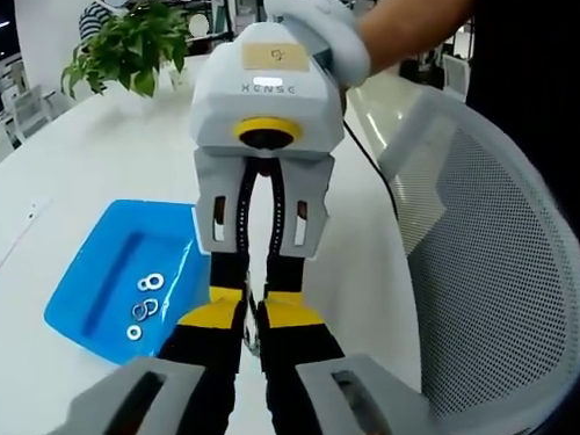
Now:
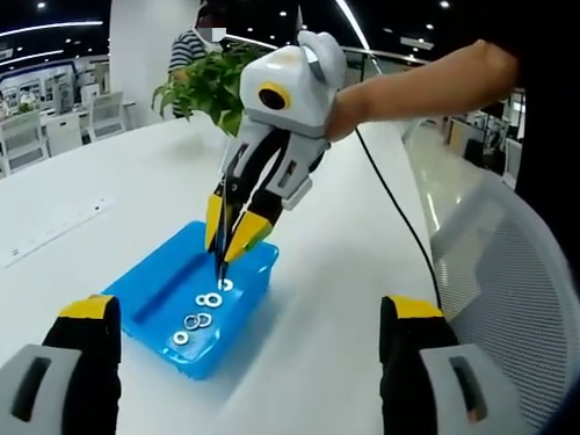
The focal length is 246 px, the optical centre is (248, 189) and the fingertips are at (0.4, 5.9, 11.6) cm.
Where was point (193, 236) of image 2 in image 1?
[120, 216]
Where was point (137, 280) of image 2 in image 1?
[74, 282]
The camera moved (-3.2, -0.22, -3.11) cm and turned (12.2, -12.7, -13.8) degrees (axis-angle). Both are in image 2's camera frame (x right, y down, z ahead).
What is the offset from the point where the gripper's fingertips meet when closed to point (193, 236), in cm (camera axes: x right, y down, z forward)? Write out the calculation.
In image 1: (120, 216)
Lens distortion: too large to triangulate
Depth ≈ 30.9 cm
Right of the camera ≈ -7.2 cm
Down from the camera ≈ 6.0 cm
From the fingertips = (right, down, depth) − fingertips = (-7.2, 6.0, 30.9) − (0.4, 5.9, 11.6) = (-7.6, 0.1, 19.3) cm
Is that point where the fingertips would close? no
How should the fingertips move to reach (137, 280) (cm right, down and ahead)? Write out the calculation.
In image 1: (74, 282)
Lens distortion: too large to triangulate
Depth ≈ 23.0 cm
Right of the camera ≈ -11.9 cm
Down from the camera ≈ 9.6 cm
From the fingertips = (right, down, depth) − fingertips = (-11.9, 9.6, 23.0) − (0.4, 5.9, 11.6) = (-12.3, 3.7, 11.4) cm
Is that point where the fingertips would close? no
